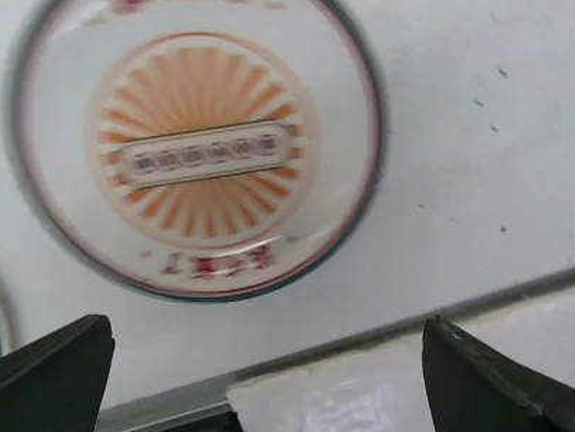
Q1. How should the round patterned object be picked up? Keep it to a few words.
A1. Gently, by its rim.

Q2. Tell me the distance between pixel (464, 125) and pixel (358, 15). [mm] A rough figure will do.
A2. About 81 millimeters apart.

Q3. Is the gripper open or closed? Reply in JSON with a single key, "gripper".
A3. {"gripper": "open"}

Q4. what depth is the orange sunburst at pixel (195, 155) at
[mm] A rough figure will do.
A4. About 297 millimeters.

Q5. Determine the distance from the orange sunburst at pixel (195, 155) to pixel (482, 145). [mm] A rough figure will do.
A5. I get 154 millimeters.

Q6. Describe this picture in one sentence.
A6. A round, shiny object with an orange sunburst design and red markings rests on a pale, speckled surface, with two dark gripper fingers reaching in from the bottom of the view.

